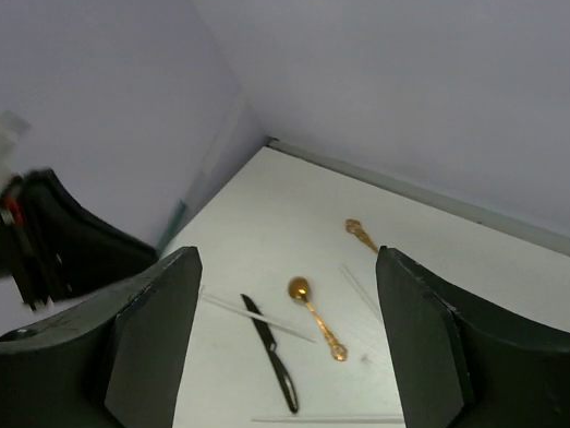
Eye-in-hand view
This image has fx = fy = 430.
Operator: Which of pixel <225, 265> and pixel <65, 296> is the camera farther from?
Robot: pixel <225, 265>
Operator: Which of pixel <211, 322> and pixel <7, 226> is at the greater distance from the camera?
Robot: pixel <211, 322>
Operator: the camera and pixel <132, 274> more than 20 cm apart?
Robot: Yes
